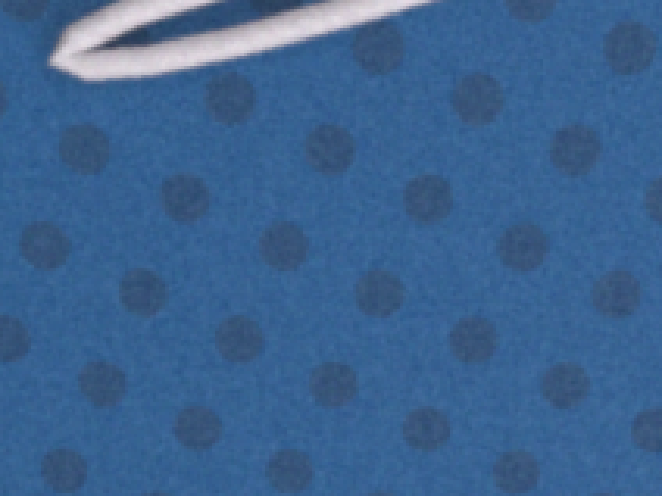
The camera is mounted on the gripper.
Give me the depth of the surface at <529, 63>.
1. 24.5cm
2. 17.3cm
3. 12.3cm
2. 17.3cm
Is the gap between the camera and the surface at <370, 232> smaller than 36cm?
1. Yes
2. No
1. Yes
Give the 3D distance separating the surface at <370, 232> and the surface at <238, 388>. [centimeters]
3.3cm
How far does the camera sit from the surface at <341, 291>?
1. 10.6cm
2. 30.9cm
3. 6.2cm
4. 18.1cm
4. 18.1cm
